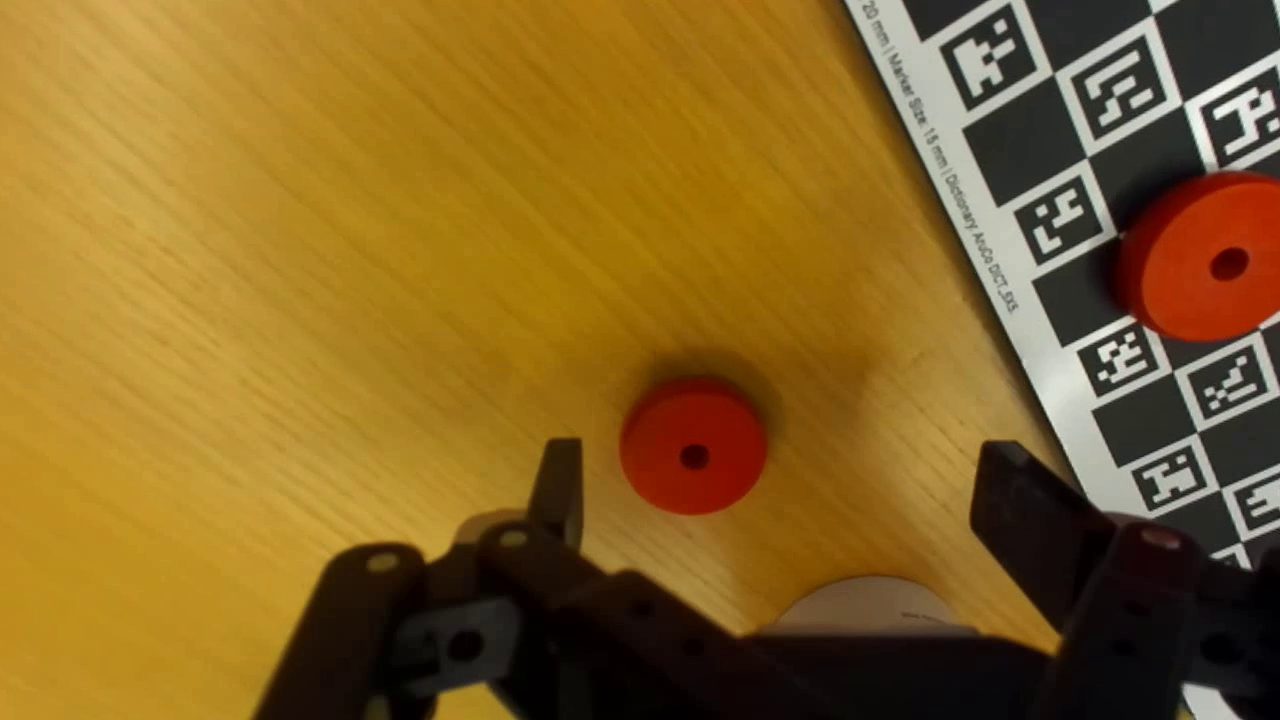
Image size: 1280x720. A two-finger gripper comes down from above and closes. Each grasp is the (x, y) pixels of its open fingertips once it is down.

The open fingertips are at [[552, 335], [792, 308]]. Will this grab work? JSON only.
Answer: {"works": false, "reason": "misses"}

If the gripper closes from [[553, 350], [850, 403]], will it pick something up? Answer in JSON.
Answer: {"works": false, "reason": "slips"}

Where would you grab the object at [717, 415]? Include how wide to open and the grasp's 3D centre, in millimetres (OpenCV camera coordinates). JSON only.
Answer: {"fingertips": [[580, 457], [803, 422]], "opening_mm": 57, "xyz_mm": [12, 19, 187]}

